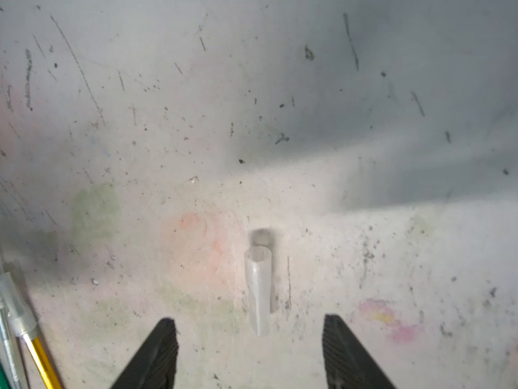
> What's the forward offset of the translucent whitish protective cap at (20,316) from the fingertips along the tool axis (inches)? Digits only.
2.8
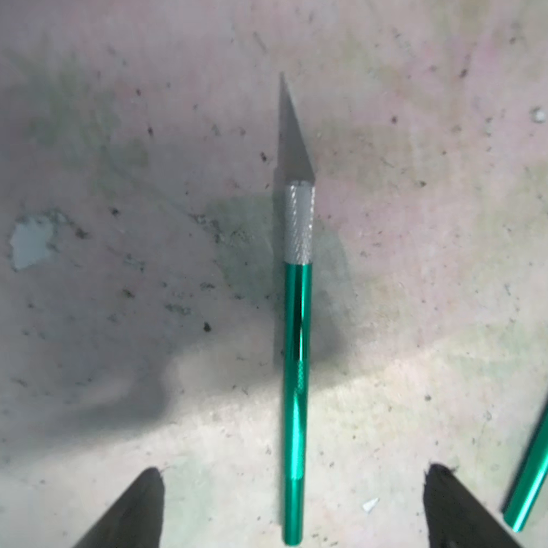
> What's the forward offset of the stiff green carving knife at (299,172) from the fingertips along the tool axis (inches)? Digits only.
1.3
